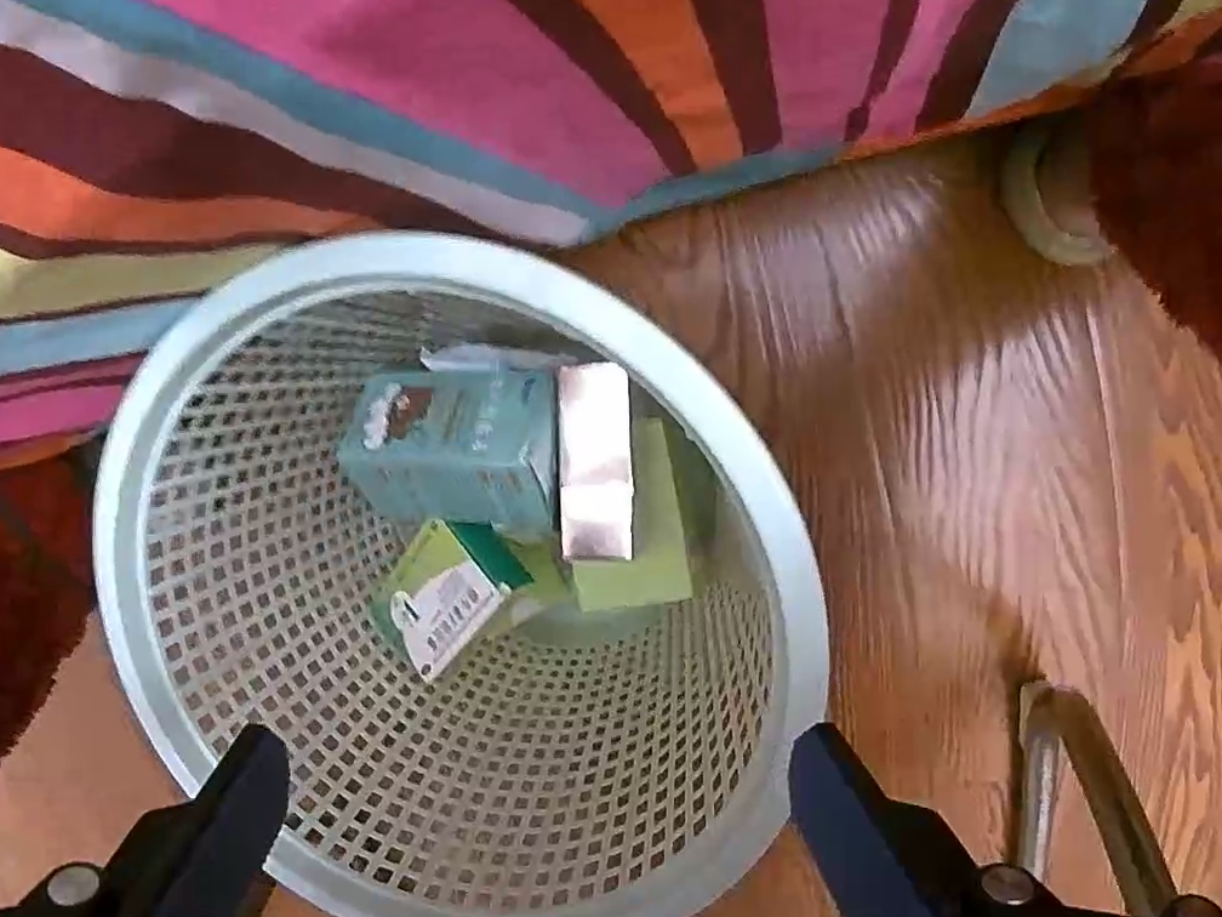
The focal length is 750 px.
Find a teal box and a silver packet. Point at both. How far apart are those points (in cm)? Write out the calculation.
Teal box: pixel (451, 451), depth ≈ 31.1 cm
Silver packet: pixel (597, 470), depth ≈ 31.0 cm
Offset across the image ≈ 6.2 cm
Depth offset = 31.1 - 31.0 = 0.1 cm
Straight-line distance = √(offset across the image² + depth offset²) = √(6.2² + 0.1²) = 6.2 cm
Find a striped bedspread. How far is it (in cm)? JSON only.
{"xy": [166, 45], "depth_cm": 7.7}
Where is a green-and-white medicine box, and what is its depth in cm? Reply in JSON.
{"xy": [451, 597], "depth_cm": 33.5}
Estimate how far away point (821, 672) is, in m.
0.197
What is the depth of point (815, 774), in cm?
10.5
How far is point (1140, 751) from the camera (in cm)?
38.2
